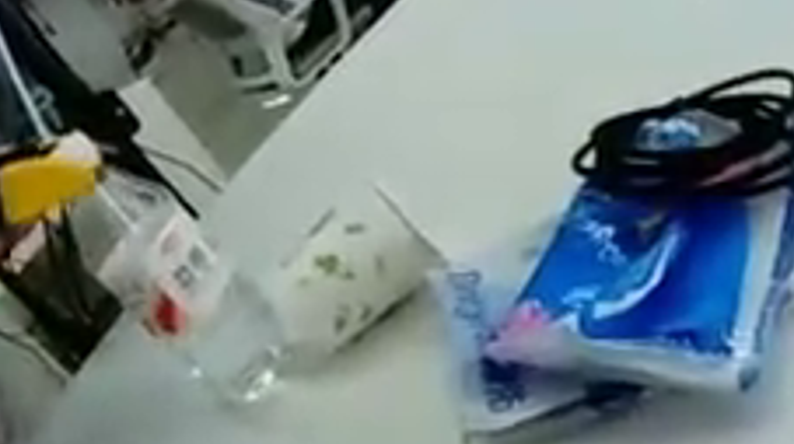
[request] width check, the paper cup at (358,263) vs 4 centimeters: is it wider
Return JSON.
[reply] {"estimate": true}
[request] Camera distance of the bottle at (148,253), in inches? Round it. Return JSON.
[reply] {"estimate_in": 14}
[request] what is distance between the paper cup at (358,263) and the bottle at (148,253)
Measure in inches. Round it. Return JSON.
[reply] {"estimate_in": 4}
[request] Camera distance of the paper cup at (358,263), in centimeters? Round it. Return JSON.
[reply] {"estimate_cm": 36}
